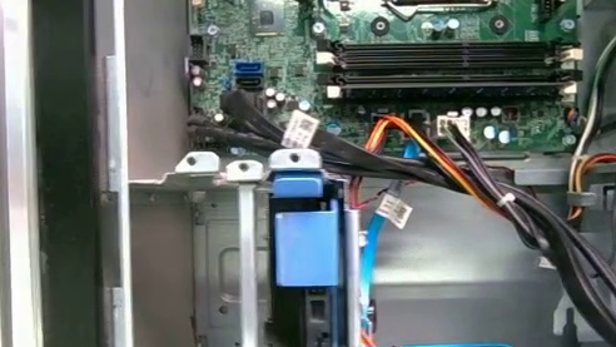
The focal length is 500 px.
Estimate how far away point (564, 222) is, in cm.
25.2
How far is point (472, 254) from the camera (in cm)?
33.4
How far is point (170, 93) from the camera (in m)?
0.275
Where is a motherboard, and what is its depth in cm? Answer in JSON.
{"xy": [353, 16], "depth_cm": 31.1}
